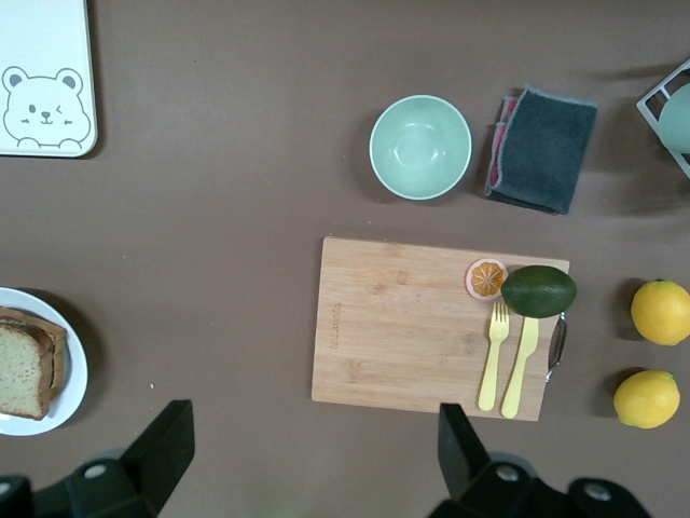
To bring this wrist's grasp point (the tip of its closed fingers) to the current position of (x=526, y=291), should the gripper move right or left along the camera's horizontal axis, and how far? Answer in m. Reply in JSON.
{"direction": "right", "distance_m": 0.227}

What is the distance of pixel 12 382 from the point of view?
56.0 cm

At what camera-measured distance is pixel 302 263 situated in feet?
1.881

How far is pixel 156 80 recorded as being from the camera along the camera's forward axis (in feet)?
1.752

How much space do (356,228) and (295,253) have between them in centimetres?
8.9

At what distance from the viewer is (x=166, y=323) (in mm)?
596

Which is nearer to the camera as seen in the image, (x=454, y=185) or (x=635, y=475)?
(x=454, y=185)

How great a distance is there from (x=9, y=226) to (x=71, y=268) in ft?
0.332

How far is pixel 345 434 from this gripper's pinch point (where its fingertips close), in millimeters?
498

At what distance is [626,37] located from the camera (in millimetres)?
507

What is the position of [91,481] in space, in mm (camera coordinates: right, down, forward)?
(-62, 54, 101)

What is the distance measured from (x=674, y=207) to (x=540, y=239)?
0.579 ft

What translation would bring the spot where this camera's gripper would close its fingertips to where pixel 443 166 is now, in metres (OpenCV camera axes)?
(0.130, -0.177, 0.354)

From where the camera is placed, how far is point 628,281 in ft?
1.846

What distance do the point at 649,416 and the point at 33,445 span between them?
89.3 cm

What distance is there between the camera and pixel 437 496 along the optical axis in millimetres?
635

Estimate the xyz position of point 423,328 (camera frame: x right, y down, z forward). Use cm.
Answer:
(10.3, 9.2, 57.0)

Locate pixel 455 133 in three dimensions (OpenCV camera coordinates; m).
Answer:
(0.129, -0.153, 0.498)

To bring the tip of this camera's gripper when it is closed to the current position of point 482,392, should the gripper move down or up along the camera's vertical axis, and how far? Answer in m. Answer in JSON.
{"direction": "down", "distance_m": 0.124}

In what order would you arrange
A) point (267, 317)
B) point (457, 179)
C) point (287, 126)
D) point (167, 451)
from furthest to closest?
1. point (267, 317)
2. point (287, 126)
3. point (457, 179)
4. point (167, 451)

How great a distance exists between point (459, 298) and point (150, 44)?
518mm

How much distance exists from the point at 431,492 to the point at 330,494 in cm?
15.6

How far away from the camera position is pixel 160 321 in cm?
59.6

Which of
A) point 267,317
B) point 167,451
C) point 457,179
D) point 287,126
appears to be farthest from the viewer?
point 267,317

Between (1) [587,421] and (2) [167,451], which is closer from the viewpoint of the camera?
(2) [167,451]

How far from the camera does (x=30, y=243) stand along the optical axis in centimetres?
58.0

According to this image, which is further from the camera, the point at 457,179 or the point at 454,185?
the point at 454,185
